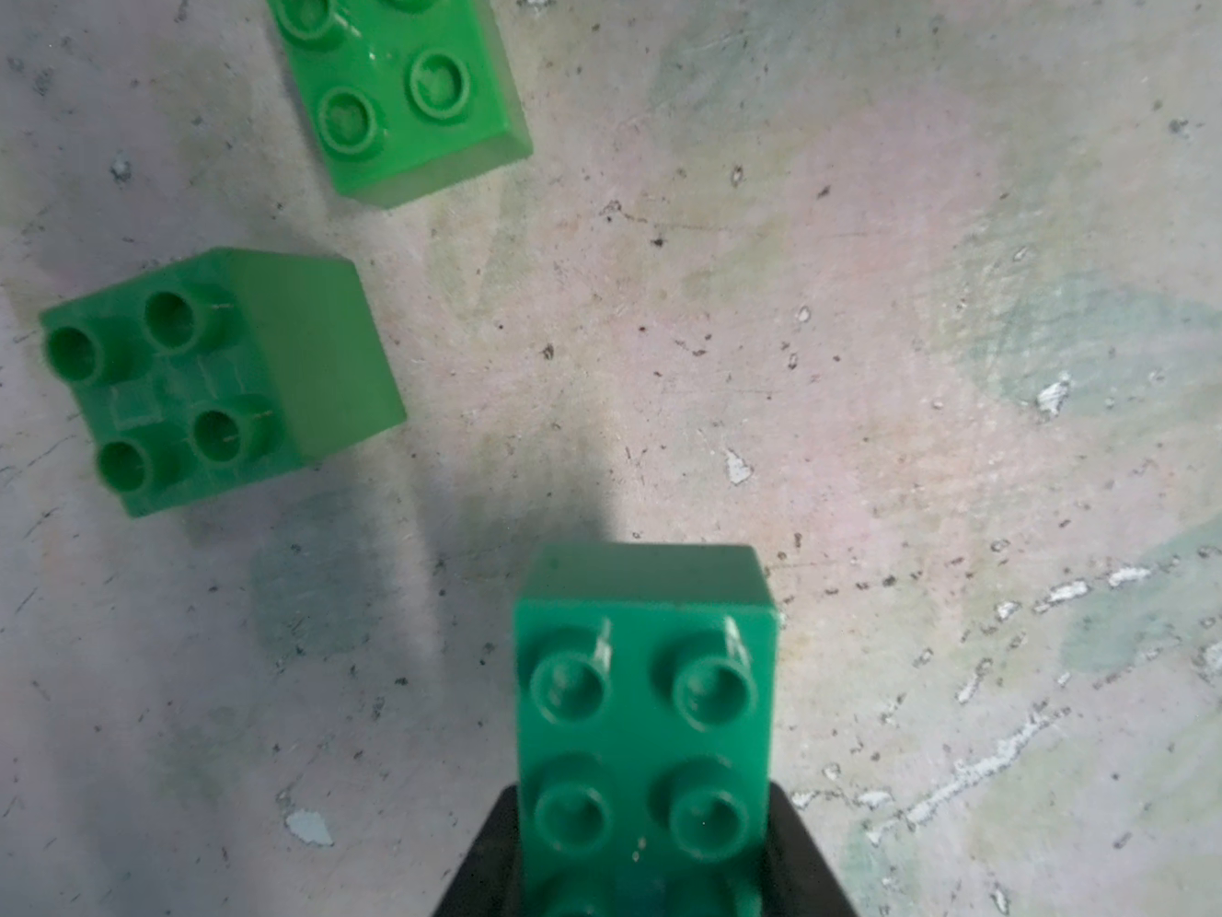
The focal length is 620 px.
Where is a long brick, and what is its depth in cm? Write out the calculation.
Position in the image: (643, 738)
Endpoints: (517, 748), (769, 748)
Size in the image = 769 − 517 = 252 px
True size ≈ 3.0 cm
Depth = focal length × true size ÷ size in the image = 620 × 3.0 ÷ 252 = 7.4 cm
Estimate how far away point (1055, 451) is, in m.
0.12
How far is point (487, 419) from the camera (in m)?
0.13
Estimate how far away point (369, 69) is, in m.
0.10
